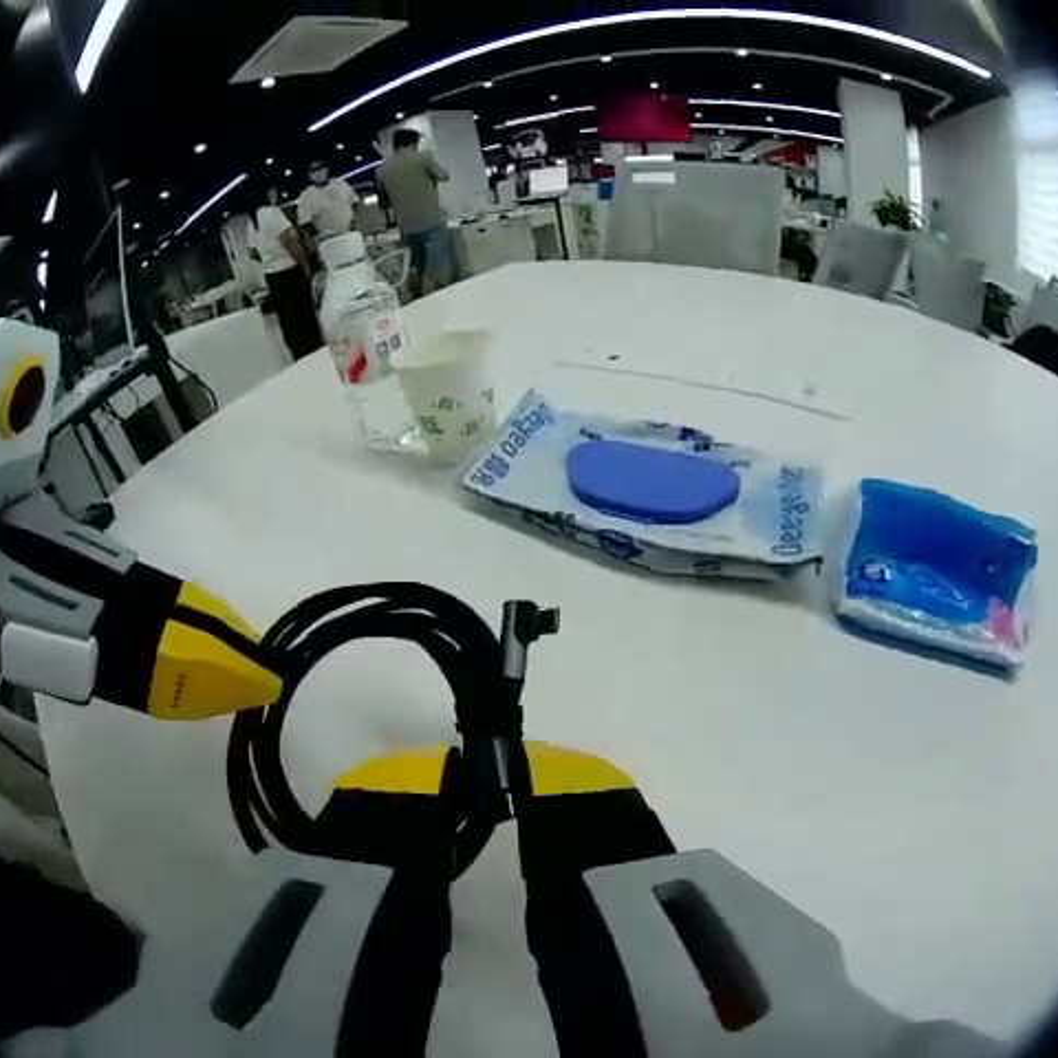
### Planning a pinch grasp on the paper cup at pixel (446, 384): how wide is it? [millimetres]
60 millimeters.

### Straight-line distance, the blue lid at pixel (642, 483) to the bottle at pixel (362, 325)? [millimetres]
236 millimeters.

